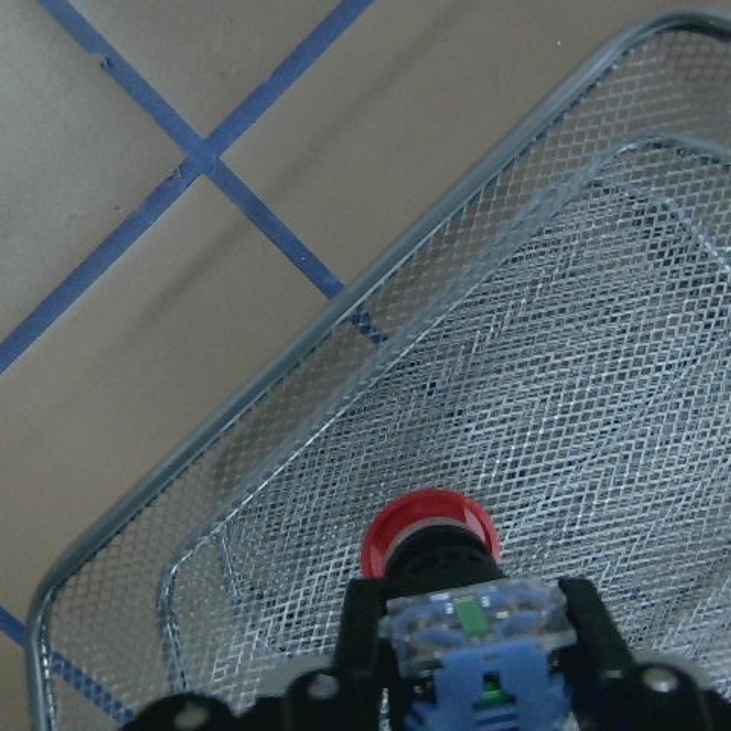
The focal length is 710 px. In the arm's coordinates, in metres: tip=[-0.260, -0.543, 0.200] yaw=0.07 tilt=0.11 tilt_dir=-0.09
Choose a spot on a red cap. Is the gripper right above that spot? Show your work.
Red cap: at (433, 506)
Where the gripper would land: (469, 620)
Offset right in the picture: about -0.003 m
Offset up in the picture: about 0.014 m
Picture right, in the arm's axes = (cos(yaw), sin(yaw)) = (cos(0.07), sin(0.07)) = (0.998, 0.070)
Picture up, in the arm's axes = (-sin(yaw), cos(yaw)) = (-0.070, 0.998)
Move = offset right * picture right + offset up * picture up = -0.003 * (0.998, 0.070) + 0.014 * (-0.070, 0.998) = (-0.004, 0.014) m
Goal = tip + move = (-0.260, -0.543) + (-0.004, 0.014) = (-0.264, -0.529) m
Distance to move = sqrt((-0.004)^2 + 0.014^2) = 0.015 m
Lined up (within 0.02 m)? 0.015 < 0.02, so yes
